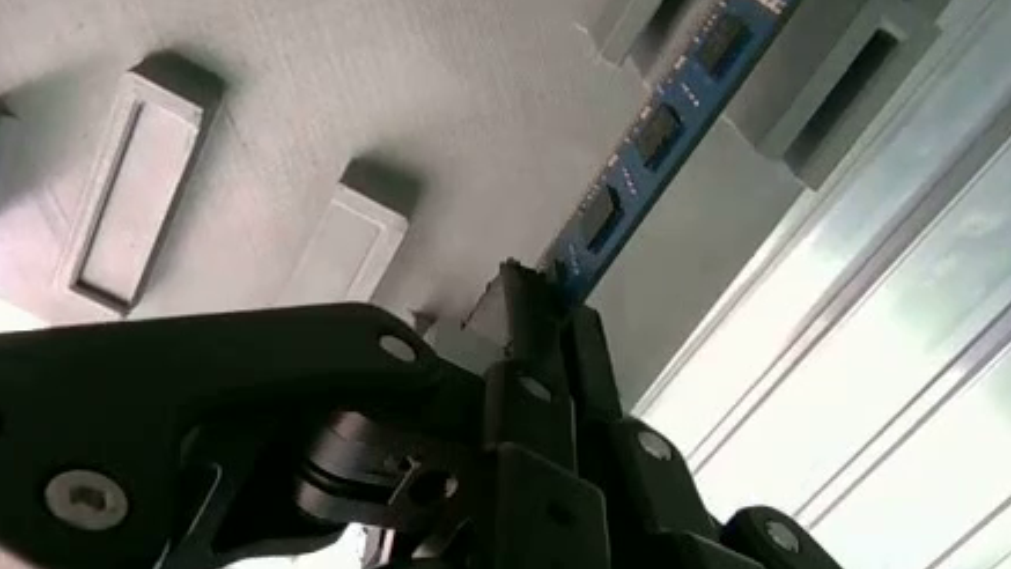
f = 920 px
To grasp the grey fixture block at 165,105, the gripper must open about 0.7in.
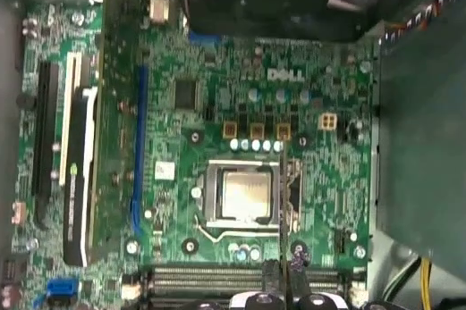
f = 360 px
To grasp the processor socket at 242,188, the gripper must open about 2.0in.
